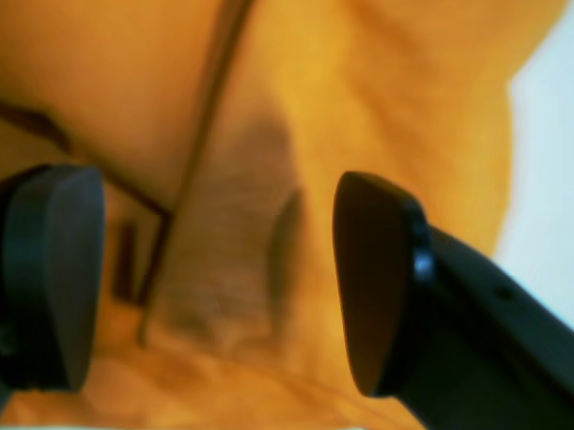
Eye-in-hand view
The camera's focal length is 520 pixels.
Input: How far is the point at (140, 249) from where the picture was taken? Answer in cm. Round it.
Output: 14 centimetres.
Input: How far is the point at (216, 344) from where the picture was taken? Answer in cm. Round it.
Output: 15 centimetres.
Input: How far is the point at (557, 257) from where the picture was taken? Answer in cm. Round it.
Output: 20 centimetres.
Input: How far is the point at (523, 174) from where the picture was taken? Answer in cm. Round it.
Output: 19 centimetres.
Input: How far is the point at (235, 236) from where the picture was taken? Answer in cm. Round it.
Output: 15 centimetres.
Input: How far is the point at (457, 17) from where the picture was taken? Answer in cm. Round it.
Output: 16 centimetres.
